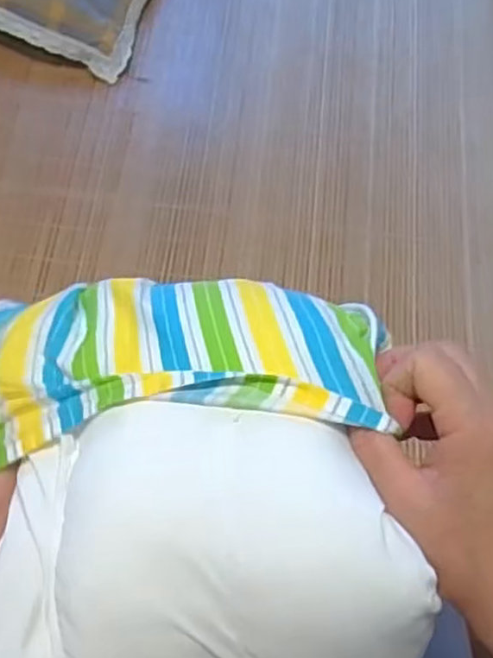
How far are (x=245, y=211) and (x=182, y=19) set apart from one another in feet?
1.108

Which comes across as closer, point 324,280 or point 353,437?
point 353,437

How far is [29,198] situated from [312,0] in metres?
0.515

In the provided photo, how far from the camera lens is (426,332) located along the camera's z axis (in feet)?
2.717

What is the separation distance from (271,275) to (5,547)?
1.849 feet

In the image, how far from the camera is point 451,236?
889 mm

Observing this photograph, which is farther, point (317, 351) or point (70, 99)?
point (70, 99)

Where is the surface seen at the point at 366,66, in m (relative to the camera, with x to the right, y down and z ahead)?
(0.160, -0.353, 1.007)

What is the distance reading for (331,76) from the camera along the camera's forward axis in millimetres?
992

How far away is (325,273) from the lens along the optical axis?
85.1 centimetres

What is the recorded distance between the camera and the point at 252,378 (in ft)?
1.056

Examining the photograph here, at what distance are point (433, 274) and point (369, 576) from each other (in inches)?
24.65

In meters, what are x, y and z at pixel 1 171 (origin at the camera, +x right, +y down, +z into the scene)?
(-0.308, -0.194, 0.862)

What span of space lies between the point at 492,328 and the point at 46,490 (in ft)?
2.100

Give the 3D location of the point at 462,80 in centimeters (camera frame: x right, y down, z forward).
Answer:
(29.1, -33.4, 101.8)

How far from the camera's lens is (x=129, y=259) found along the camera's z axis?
0.816 m

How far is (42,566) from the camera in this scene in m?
0.312

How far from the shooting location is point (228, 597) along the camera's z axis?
0.290 meters

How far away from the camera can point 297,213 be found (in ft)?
2.888

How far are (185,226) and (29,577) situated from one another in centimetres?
59.0

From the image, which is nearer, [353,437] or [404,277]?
[353,437]
